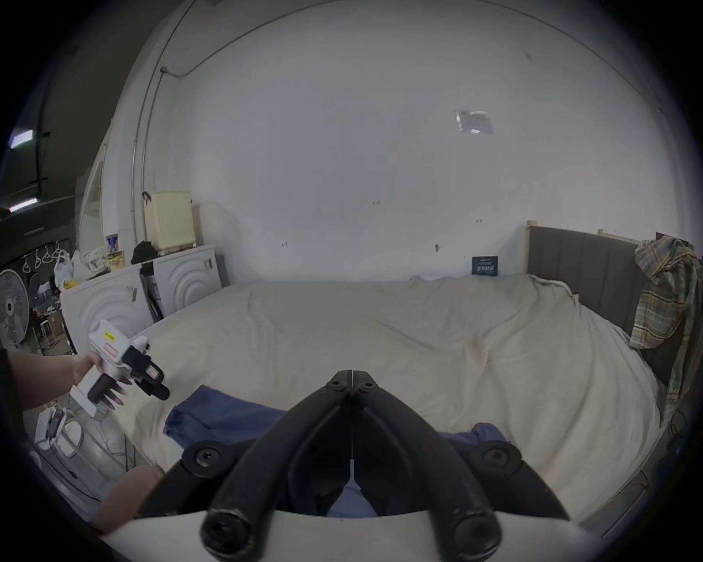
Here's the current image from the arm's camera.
What's the range from the camera to point column 376, row 110? Tell me briefly.
About 39.1 inches.
Which one's nearer, point column 341, row 255 or point column 178, row 317? Tell me briefly.
Point column 178, row 317.
Find which of point column 313, row 314 and point column 256, row 354 lies farther from the camera. Answer in a sentence.
Point column 313, row 314 sits farther back.
If I drew a straight line from point column 256, row 354 to point column 341, row 255, how long would it be? Tell me briefly.
Around 34.2 inches, point to point.
